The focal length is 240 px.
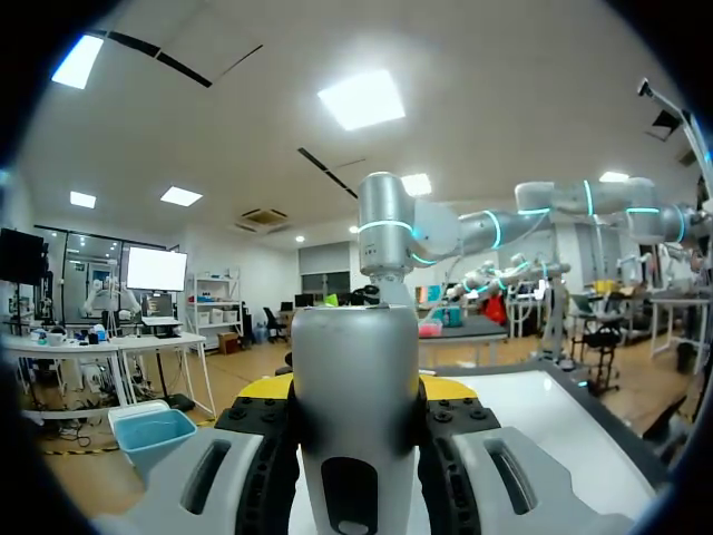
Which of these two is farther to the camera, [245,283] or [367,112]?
[245,283]

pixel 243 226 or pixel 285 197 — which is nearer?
pixel 285 197

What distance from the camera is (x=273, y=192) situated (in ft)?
10.324

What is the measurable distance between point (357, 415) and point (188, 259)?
5078 mm

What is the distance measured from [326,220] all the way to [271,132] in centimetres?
253.5

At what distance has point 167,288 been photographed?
1.586 meters

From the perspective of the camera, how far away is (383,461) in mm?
68

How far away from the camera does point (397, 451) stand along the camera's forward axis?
71 millimetres

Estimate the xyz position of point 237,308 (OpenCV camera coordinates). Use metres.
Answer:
(-2.720, 0.704, 4.629)

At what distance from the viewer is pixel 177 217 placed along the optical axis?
343.5 centimetres

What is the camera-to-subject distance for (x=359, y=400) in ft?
0.233

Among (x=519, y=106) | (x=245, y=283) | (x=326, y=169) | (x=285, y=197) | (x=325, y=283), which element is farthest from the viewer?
(x=325, y=283)

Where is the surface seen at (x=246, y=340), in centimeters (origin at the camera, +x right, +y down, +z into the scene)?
(-244.5, 136.7, 445.0)

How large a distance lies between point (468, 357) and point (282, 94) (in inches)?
148.21

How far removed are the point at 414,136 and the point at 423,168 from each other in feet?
2.238

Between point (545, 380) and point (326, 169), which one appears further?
point (326, 169)

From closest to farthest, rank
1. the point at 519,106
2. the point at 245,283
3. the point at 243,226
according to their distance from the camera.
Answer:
the point at 519,106 → the point at 243,226 → the point at 245,283

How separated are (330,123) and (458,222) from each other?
6.629 ft

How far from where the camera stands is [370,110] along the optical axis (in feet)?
5.501

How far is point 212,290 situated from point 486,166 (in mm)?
5363

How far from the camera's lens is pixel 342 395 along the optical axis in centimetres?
7.2

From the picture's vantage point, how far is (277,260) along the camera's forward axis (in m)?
5.905

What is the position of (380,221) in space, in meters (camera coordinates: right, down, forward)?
(0.031, -0.093, 0.392)
